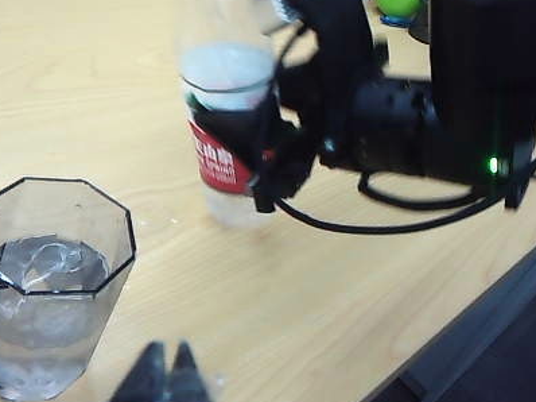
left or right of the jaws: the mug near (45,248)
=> left
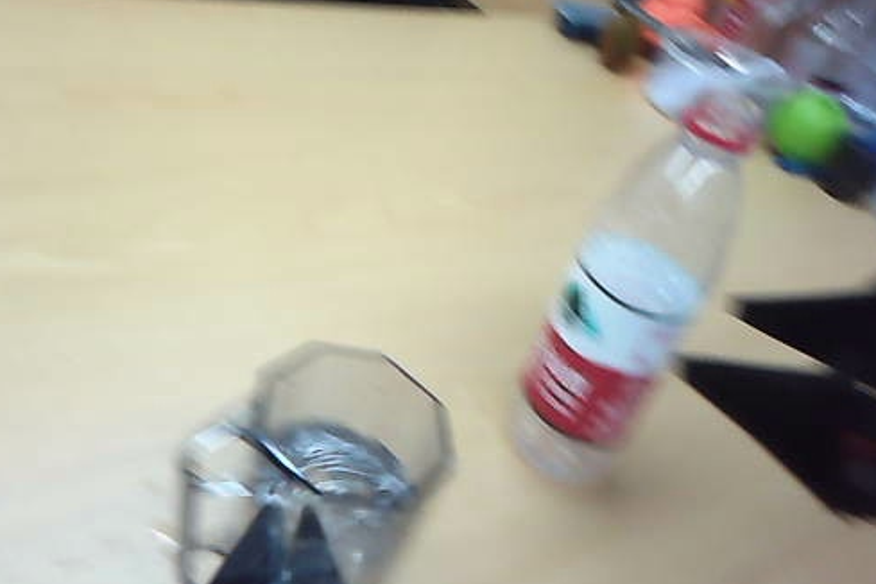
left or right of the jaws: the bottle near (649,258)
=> right
